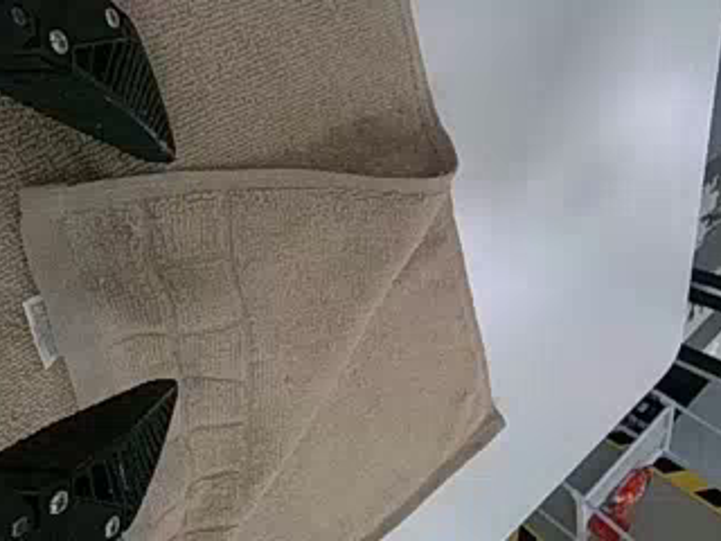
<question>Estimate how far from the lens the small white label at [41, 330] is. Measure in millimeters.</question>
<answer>186 millimeters</answer>
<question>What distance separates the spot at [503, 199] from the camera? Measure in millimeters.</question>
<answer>318 millimeters</answer>
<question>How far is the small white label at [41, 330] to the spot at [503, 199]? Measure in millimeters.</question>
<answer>262 millimeters</answer>
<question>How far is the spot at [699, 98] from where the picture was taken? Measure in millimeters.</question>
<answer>426 millimeters</answer>
